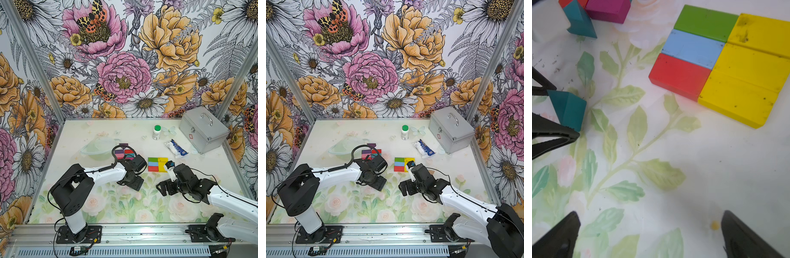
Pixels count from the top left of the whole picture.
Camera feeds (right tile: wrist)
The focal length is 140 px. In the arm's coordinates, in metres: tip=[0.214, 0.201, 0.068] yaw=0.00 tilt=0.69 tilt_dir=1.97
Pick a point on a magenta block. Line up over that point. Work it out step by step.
Magenta block: at (608, 10)
Where the gripper would land: (668, 195)
Error right in the image ≈ -0.078 m
Error up in the image ≈ 0.225 m
Image right, in the arm's axes = (cos(yaw), sin(yaw)) = (cos(0.00), sin(0.00)) = (1.000, 0.000)
Image up, in the arm's axes = (-sin(yaw), cos(yaw)) = (0.000, 1.000)
Move = error right · image right + error up · image up = -0.078 · (1.000, 0.000) + 0.225 · (0.000, 1.000) = (-0.078, 0.225) m
Target = tip + move = (0.214, 0.201) + (-0.078, 0.225) = (0.136, 0.426) m
Distance to move = √((-0.078)² + 0.225²) = 0.238 m
Already lined up (within 0.02 m)? 0.238 ≥ 0.02, so no
